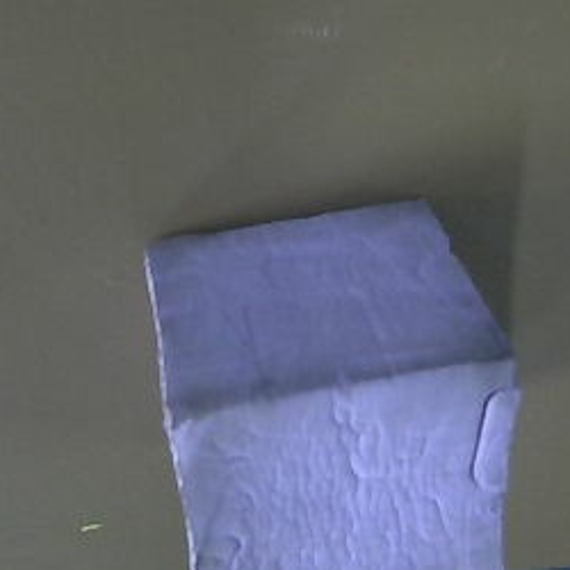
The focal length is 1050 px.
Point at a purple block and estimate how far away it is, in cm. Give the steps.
Position in the image: (338, 445)
Edges: (169, 445), (519, 392)
Span in the image = √((519 − 169)² + (445 − 392)²) = 354 px
Real span ≈ 5.9 cm
Depth = focal length × real span ÷ span in the image = 1050 × 5.9 ÷ 354 = 17.5 cm
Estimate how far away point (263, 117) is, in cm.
21.2
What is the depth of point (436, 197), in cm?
22.6
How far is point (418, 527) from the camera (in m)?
0.189
